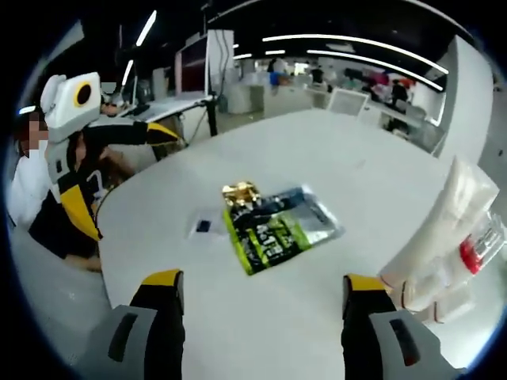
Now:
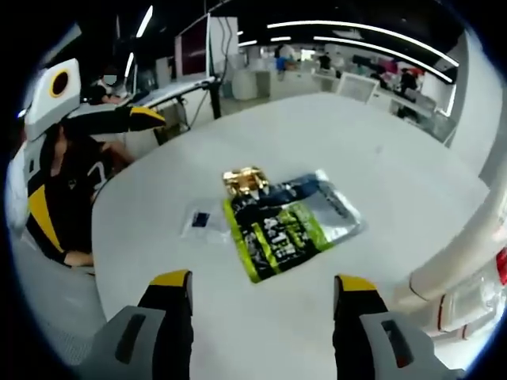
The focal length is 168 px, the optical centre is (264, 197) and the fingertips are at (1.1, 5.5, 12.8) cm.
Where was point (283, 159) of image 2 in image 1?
[273, 175]
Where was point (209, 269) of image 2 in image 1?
[210, 266]
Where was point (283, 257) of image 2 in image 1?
[272, 255]
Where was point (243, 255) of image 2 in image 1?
[240, 254]
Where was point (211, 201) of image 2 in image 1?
[212, 210]
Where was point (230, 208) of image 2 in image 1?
[228, 217]
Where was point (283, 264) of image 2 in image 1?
[272, 260]
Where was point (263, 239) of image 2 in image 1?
[256, 241]
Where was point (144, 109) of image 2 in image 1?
[157, 126]
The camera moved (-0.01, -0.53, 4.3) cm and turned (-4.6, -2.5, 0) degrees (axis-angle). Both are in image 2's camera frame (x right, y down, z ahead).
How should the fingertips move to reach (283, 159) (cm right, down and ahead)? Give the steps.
In image 1: (273, 175)
Lens distortion: small
Without the rotation = (273, 175) rotated by (4.6, 2.5, 0) degrees = (281, 161)
Parallax in x = 281 - 283 = -2 px, too small to triangulate
Depth ≈ 29.3 cm
Right of the camera ≈ 3.3 cm
Down from the camera ≈ -6.8 cm
From the fingertips = (right, down, depth) - fingertips = (3.3, -6.8, 29.3) - (1.1, 5.5, 12.8) = (2.2, -12.3, 16.5) cm
Would the fingertips close on that exact spot? no
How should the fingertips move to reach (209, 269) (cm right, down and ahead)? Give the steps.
In image 1: (210, 266)
Lens distortion: small
Without the rotation = (210, 266) rotated by (4.6, 2.5, 0) degrees = (219, 250)
Parallax in y = 250 - 269 = -19 px
Pixels from centre = 250 - 197 = 53 px
Depth = (focal length * move down - pixels from centre * move ahead) / parallax = (168 * (-0.53) - 53 * 4.3) / (-19) = (-89.04 - 227.9) / (-19) = -316.94 / (-19) = 16.7 cm
Right of the camera ≈ -6.1 cm
Down from the camera ≈ 7.9 cm
From the fingertips = (right, down, depth) - fingertips = (-6.1, 7.9, 16.7) - (1.1, 5.5, 12.8) = (-7.2, 2.4, 3.9) cm
Would the fingertips close on that exact spot? no
